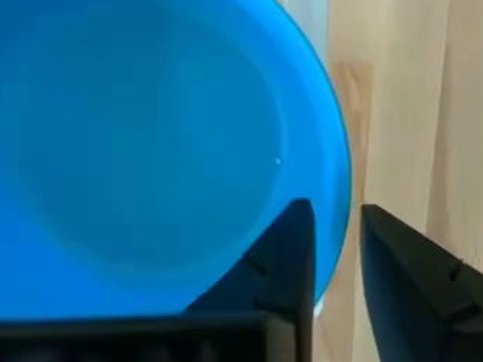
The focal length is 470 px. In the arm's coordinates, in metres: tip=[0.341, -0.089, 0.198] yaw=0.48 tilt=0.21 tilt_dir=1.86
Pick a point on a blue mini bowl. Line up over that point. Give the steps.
Blue mini bowl: at (81, 107)
Where the gripper would land: (342, 223)
Offset right in the picture ≈ -0.073 m
Offset up in the picture ≈ 0.026 m
Picture right, in the arm's axes = (cos(yaw), sin(yaw)) = (cos(0.48), sin(0.48)) = (0.887, 0.462)
Picture up, in the arm's axes = (-sin(yaw), cos(yaw)) = (-0.462, 0.887)
Move = offset right × picture right + offset up × picture up = -0.073 × (0.887, 0.462) + 0.026 × (-0.462, 0.887) = (-0.077, -0.011) m
Target = tip + move = (0.341, -0.089) + (-0.077, -0.011) = (0.264, -0.100) m
Length of the move = √((-0.077)² + (-0.011)²) = 0.078 m
Lined up already (within 0.02 m)? 0.078 ≥ 0.02, so no
